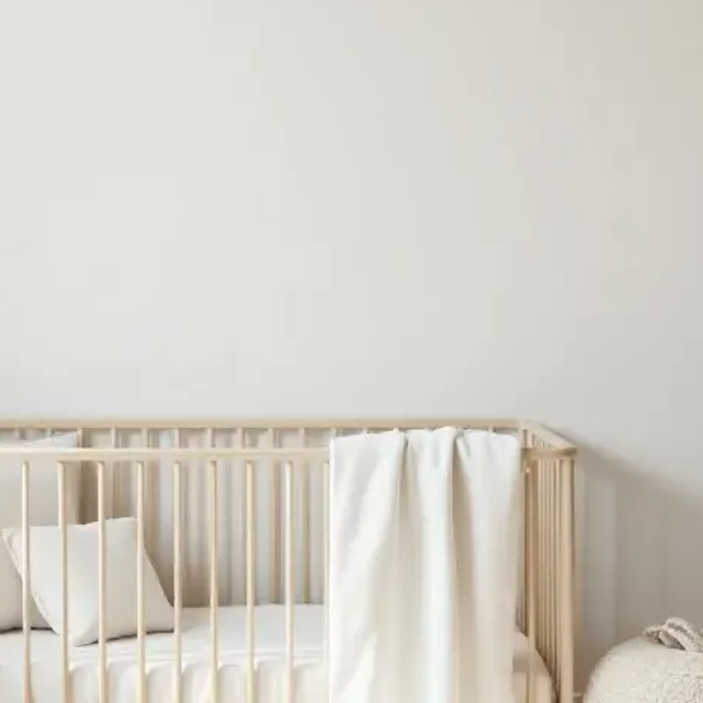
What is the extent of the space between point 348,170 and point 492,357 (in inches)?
18.8

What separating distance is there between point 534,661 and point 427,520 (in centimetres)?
34

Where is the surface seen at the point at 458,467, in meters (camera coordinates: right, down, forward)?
(0.18, 0.20, 2.96)

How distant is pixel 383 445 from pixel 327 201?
673 mm

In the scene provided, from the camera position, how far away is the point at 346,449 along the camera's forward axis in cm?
294

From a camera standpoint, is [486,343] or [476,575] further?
[486,343]

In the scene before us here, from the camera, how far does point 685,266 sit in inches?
137

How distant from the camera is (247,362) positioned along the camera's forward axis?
3431 mm

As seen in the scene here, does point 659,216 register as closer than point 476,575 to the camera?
No

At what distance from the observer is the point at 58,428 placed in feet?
11.0

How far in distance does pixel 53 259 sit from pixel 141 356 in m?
0.26

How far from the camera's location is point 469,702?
296 centimetres

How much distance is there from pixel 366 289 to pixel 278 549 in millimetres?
549

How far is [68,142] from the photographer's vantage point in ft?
11.0

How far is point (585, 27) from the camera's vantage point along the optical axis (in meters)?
3.42

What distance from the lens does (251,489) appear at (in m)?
2.97

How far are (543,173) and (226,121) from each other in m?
0.65

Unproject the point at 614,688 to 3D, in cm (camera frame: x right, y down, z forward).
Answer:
(44, 57, 299)

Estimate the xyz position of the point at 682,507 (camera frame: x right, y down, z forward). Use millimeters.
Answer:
(666, 310, 3532)

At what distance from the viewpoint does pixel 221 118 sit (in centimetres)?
338

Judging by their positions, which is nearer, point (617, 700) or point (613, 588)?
point (617, 700)
